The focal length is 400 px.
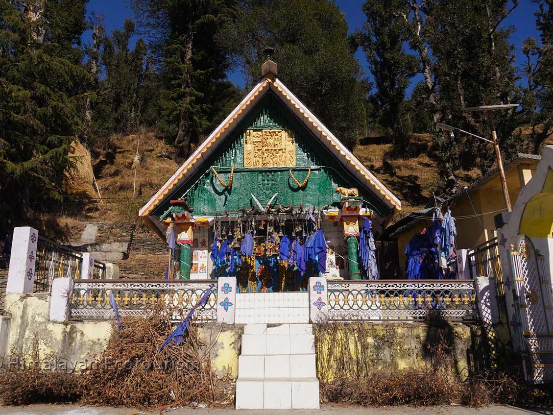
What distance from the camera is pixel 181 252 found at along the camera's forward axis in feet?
41.4

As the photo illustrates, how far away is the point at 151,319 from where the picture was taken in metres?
8.52

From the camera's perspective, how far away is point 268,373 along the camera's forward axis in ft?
26.9

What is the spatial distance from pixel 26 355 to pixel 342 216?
869 centimetres

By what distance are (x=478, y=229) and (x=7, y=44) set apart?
2363 centimetres

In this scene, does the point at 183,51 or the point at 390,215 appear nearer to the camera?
the point at 390,215

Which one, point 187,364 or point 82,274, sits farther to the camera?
point 82,274

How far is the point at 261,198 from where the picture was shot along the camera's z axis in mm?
12764

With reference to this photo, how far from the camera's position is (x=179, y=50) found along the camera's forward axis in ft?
126

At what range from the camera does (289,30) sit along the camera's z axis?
3228 cm

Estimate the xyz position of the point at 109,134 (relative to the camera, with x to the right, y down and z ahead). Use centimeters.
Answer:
(-1916, -840, 4619)

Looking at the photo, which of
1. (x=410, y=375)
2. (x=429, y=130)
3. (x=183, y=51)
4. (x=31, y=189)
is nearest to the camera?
(x=410, y=375)

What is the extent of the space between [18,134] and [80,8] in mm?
33344

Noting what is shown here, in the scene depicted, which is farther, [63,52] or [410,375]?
[63,52]

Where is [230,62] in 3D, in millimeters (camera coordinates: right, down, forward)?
(-4565, -14319, 39828)

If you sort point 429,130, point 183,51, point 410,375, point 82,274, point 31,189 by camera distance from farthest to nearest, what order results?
1. point 183,51
2. point 429,130
3. point 31,189
4. point 82,274
5. point 410,375

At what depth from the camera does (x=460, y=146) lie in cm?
4050

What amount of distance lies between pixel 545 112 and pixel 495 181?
629 inches

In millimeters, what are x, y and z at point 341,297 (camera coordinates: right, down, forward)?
(1549, 2159, 9646)

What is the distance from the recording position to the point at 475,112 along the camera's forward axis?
1599 inches

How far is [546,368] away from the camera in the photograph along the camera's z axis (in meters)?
7.64

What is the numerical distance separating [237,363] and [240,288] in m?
4.27

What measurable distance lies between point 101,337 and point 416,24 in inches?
1175
